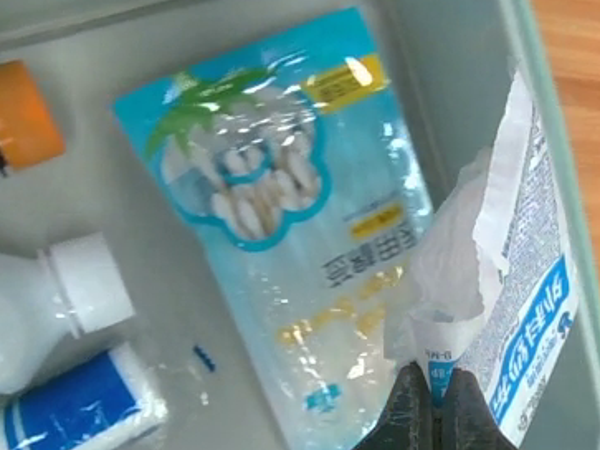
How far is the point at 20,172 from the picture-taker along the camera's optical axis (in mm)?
250

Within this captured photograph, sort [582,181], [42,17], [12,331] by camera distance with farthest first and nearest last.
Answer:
[582,181], [42,17], [12,331]

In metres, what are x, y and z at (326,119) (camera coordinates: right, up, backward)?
(0.011, 0.037, -0.261)

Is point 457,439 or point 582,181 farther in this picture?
point 582,181

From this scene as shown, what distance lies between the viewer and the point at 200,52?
26.5 cm

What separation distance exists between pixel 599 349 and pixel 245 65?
0.157m

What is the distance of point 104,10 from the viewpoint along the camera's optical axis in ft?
0.834

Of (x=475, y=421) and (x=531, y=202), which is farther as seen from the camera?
(x=531, y=202)

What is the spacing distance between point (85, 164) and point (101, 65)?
1.29 inches

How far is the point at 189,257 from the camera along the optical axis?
0.866 feet

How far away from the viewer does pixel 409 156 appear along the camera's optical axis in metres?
0.273

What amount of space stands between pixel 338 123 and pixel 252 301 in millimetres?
70

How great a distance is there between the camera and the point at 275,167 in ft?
0.835

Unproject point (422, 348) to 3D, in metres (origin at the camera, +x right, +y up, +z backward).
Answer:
(0.023, -0.023, -0.133)

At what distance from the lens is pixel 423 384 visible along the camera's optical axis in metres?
0.126

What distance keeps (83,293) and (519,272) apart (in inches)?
5.30

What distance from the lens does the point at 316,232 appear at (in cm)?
26.0

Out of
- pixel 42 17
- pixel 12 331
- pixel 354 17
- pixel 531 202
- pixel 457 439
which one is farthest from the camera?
pixel 354 17

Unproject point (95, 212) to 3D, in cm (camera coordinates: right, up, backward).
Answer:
(-6.6, 0.3, -25.6)

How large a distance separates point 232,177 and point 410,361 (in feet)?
0.424

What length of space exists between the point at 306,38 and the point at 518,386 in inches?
6.02

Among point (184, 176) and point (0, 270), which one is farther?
point (184, 176)

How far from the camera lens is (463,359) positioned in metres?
0.133
